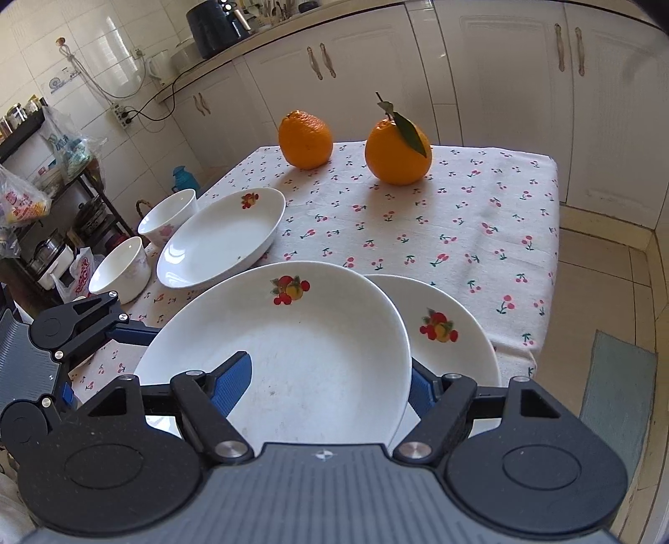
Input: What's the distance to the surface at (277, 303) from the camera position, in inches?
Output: approx. 7.8 inches
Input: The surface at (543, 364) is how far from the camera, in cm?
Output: approx. 63.2 centimetres
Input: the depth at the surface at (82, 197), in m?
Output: approx. 1.321 metres
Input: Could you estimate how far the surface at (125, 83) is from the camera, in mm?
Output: approx. 1279 millimetres
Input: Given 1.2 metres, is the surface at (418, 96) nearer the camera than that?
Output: yes
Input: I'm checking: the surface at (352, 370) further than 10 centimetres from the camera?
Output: yes
